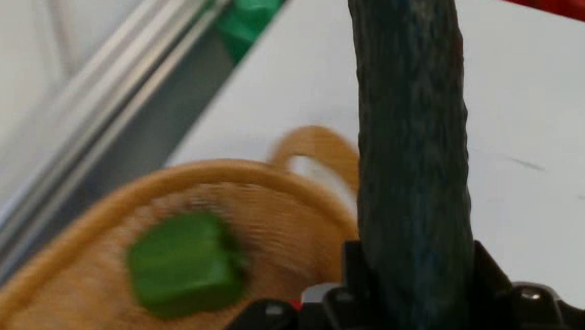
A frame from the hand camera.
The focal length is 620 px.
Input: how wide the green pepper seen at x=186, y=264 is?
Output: Close to 8.4 cm.
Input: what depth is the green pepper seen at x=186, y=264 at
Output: Looks like 44.2 cm.
